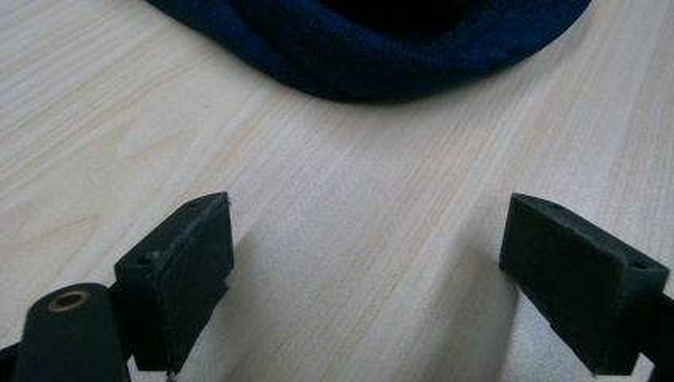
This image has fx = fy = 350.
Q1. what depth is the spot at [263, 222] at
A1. About 0.113 m

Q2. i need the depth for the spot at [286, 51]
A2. About 0.139 m

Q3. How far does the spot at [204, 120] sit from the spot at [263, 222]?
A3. About 0.050 m

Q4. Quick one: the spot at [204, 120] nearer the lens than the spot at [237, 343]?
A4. No

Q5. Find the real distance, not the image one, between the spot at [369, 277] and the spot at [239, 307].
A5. About 0.040 m

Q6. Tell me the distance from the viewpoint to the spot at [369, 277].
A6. About 0.105 m

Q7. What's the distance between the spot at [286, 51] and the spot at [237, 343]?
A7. About 0.108 m

